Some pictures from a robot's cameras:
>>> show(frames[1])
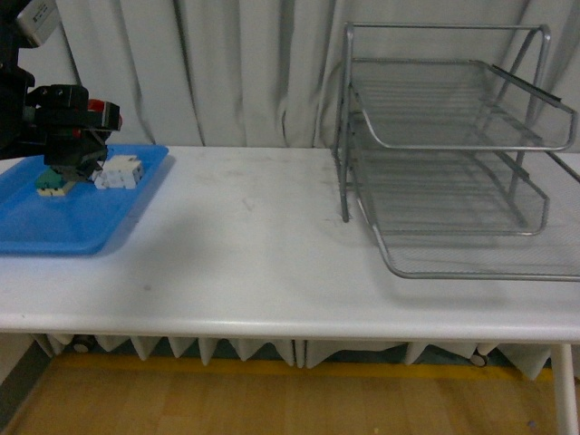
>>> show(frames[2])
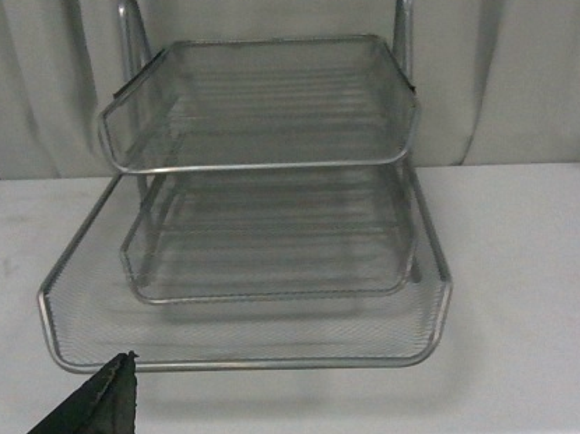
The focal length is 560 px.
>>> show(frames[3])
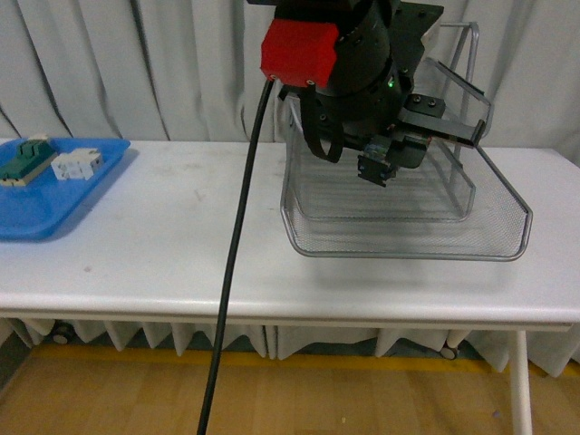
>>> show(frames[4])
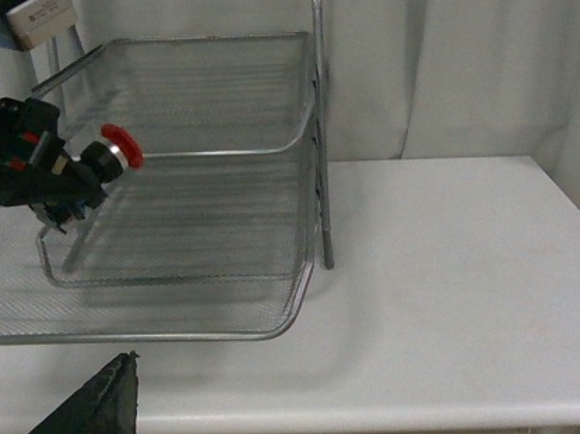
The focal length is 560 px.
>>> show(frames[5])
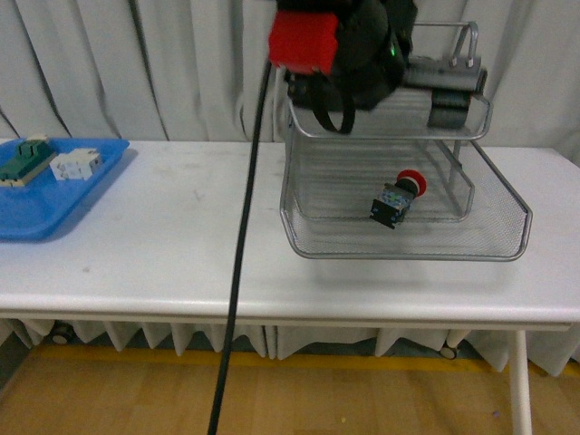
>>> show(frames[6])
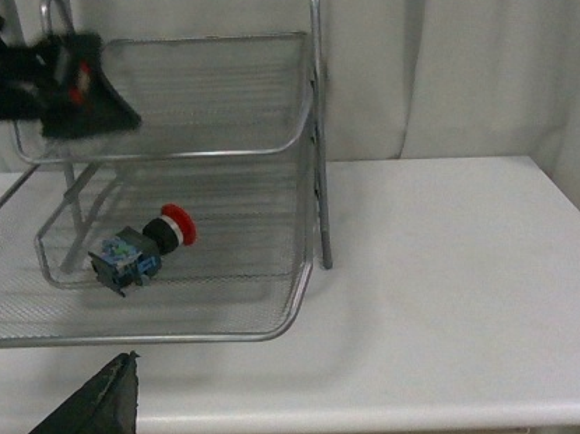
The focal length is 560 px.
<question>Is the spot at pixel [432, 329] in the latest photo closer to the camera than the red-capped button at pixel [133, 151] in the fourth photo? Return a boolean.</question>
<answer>False</answer>
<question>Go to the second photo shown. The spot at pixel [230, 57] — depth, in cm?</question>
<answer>About 67.4 centimeters</answer>
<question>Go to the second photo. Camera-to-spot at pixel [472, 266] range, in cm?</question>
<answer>About 56.7 centimeters</answer>
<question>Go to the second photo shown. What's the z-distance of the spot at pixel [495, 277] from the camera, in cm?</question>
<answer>About 55.1 centimeters</answer>
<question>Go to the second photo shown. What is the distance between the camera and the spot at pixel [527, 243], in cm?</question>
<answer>About 60.5 centimeters</answer>
